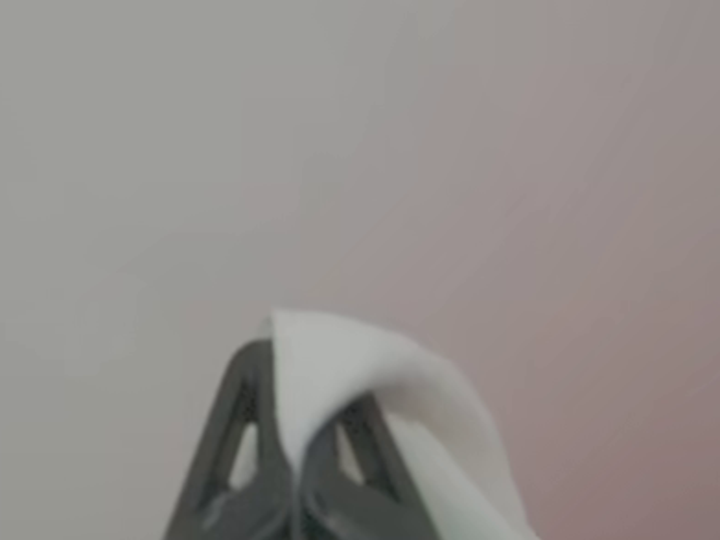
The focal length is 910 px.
Q1. In this photo, does point (85, 50) lie less than 100mm from the point the shot was taken from?
A1. no

Q2. In this photo, does point (592, 105) lie less than 600mm from the point the shot was taken from?
A2. yes

Q3. In this photo, does point (249, 54) lie less than 210mm from the point the shot was taken from?
A3. no

Q4. In this photo, does point (74, 194) lie less than 100mm from the point the shot was taken from?
A4. no

